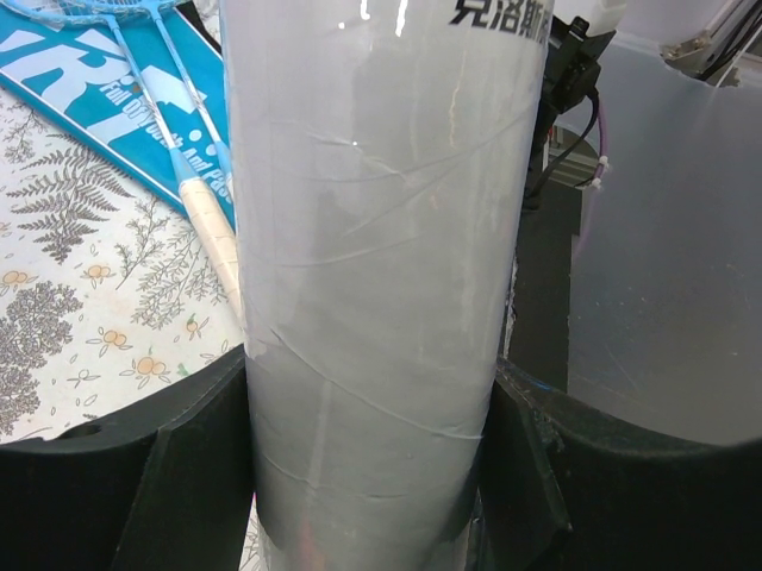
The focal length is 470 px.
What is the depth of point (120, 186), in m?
0.413
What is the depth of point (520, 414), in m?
0.092
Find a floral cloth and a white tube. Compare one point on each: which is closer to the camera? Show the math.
Floral cloth: pixel (114, 312), depth ≈ 35.6 cm
White tube: pixel (382, 113), depth ≈ 6.9 cm
Comparison: 6.9 < 35.6
Closer to the camera: white tube
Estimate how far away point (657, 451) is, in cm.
6.2
